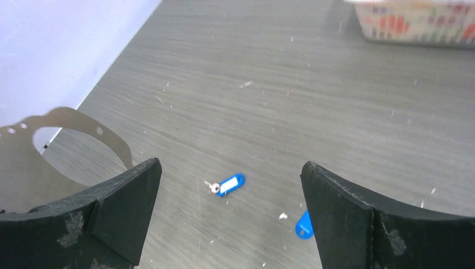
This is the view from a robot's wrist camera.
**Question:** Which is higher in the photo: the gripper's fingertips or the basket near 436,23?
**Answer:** the basket near 436,23

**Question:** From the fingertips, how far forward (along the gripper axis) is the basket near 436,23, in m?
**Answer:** 0.220

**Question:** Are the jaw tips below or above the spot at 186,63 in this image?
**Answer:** below

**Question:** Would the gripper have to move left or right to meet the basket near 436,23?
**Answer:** right

